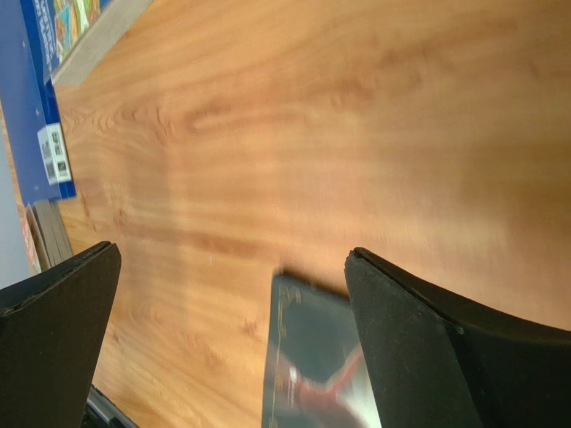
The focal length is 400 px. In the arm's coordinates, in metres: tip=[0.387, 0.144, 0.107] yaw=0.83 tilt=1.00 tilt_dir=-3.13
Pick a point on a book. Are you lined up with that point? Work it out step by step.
Book: pixel (319, 398)
Where the gripper would land, going straight down: (357, 213)
Gap right in the picture ≈ -0.013 m
Gap up in the picture ≈ -0.118 m
Picture right, in the arm's axes = (cos(yaw), sin(yaw)) = (cos(0.83), sin(0.83)) = (0.675, 0.738)
Picture up, in the arm's axes = (-sin(yaw), cos(yaw)) = (-0.738, 0.675)
Move = gap right × picture right + gap up × picture up = -0.013 × (0.675, 0.738) + (-0.118) × (-0.738, 0.675) = (0.078, -0.089) m
Target = tip + move = (0.387, 0.144) + (0.078, -0.089) = (0.465, 0.055) m
Distance to move = √(0.078² + (-0.089)²) = 0.118 m
Lined up (within 0.02 m)? 0.118 ≥ 0.02, so no
